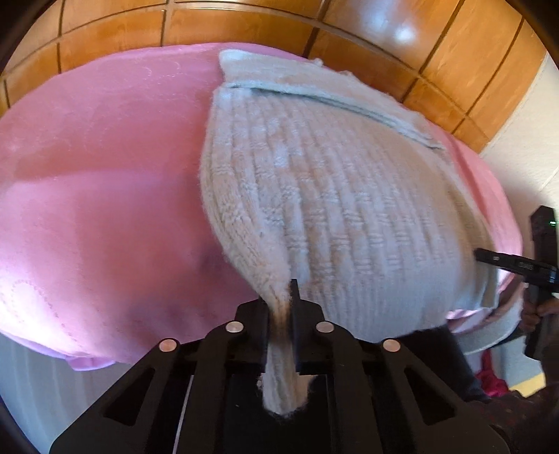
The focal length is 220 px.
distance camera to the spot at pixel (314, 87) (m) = 0.26
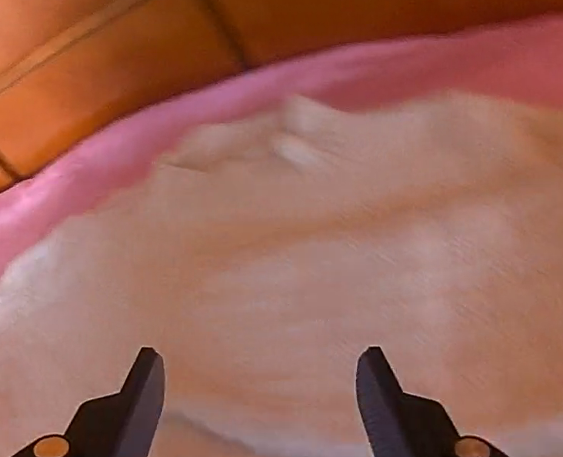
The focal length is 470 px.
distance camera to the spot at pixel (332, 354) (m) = 0.21
